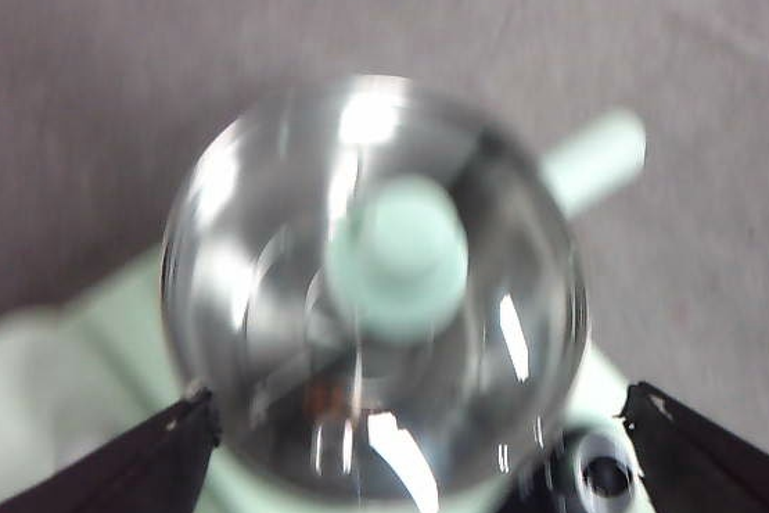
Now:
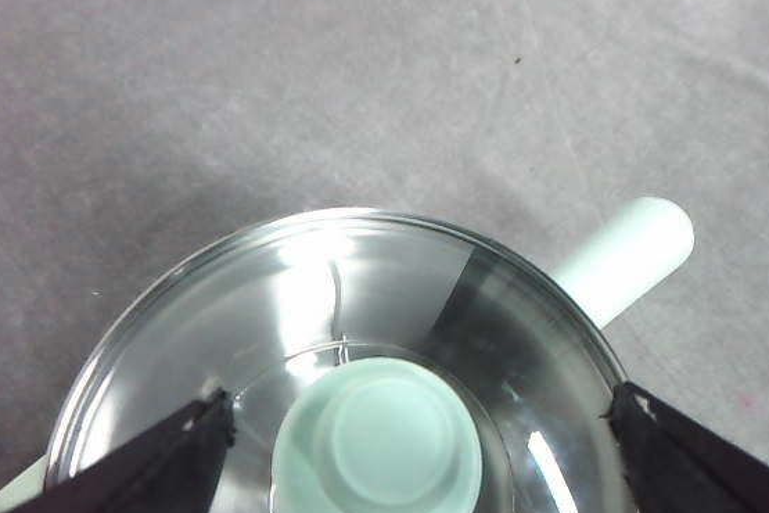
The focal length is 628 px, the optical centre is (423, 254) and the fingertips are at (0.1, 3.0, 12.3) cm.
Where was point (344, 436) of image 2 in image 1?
[381, 229]
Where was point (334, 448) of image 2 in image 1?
[375, 236]
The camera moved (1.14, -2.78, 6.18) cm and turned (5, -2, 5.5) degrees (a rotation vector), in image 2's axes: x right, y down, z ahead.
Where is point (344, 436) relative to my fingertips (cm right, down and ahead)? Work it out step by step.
Match in image 1: (381, 229)
Lens distortion: small
With the camera's turn undone = (381, 229) rotated by (-5, 2, -5.5) degrees = (403, 287)
Disparity in y = 287 − 436 = -149 px
Pixels from centre = 287 − 254 = 33 px
Depth = (focal length × move down − pixels from centre × move ahead) ÷ disparity = (628 × (-2.78) − 33 × 6.18) ÷ (-149) = (-1745.84 − 203.94) ÷ (-149) = -1949.78 ÷ (-149) = 13.1 cm
Right of the camera = (x − centre x) × depth ÷ focal length = (344 − 423) × 13.1 ÷ 628 = -1.6 cm
Down from the camera = (y − centre y) × depth ÷ focal length = (436 − 254) × 13.1 ÷ 628 = 3.8 cm
Offset = (right, down, depth) − fingertips = (-1.6, 3.8, 13.1) − (0.1, 3.0, 12.3) = (-1.7, 0.8, 0.8) cm
If I closed now, would that point be between the fingertips? maybe
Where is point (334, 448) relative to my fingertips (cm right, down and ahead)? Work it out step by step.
Match in image 1: (375, 236)
Lens distortion: small
With the camera's turn undone = (375, 236) rotated by (-5, 2, -5.5) degrees = (398, 294)
Disparity in y = 294 − 448 = -154 px
Pixels from centre = 294 − 254 = 40 px
Depth = (focal length × move down − pixels from centre × move ahead) ÷ disparity = (628 × (-2.78) − 40 × 6.18) ÷ (-154) = (-1745.84 − 247.2) ÷ (-154) = -1993.04 ÷ (-154) = 12.9 cm
Right of the camera = (x − centre x) × depth ÷ focal length = (334 − 423) × 12.9 ÷ 628 = -1.8 cm
Down from the camera = (y − centre y) × depth ÷ focal length = (448 − 254) × 12.9 ÷ 628 = 4.0 cm
Offset = (right, down, depth) − fingertips = (-1.8, 4.0, 12.9) − (0.1, 3.0, 12.3) = (-1.9, 1.0, 0.6) cm
If I closed now, would that point be between the fingertips? maybe
